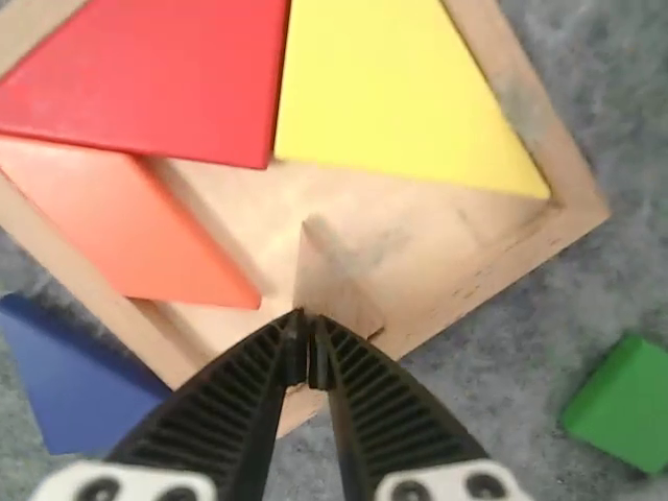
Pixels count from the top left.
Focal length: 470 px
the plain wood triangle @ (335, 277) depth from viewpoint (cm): 13.2
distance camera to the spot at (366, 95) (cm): 11.4
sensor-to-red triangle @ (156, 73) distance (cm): 10.9
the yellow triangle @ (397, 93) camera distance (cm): 11.4
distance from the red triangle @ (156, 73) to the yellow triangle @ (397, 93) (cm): 5.6
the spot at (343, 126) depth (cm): 11.6
